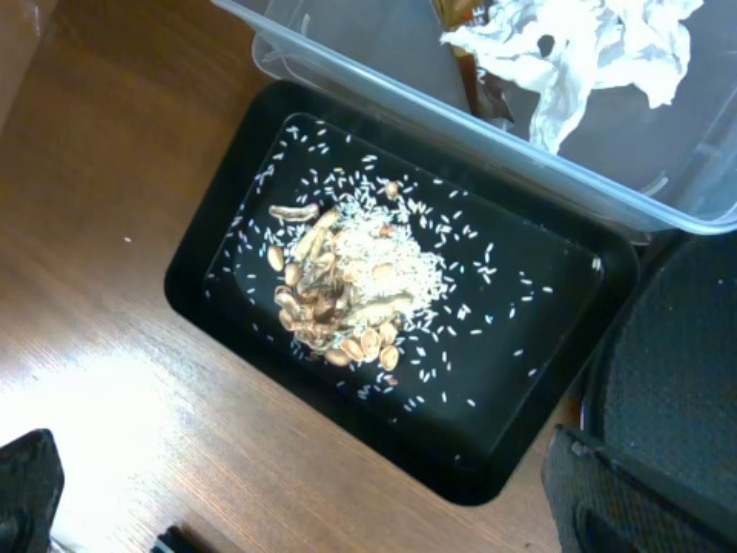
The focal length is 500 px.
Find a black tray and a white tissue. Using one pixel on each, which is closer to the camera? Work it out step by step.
Black tray: at (456, 440), depth: about 34.2 cm
White tissue: at (621, 37), depth: about 27.9 cm
Depths: 27.9 < 34.2
Answer: white tissue
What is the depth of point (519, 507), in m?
0.329
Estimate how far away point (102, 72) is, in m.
0.456
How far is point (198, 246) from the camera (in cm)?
39.3
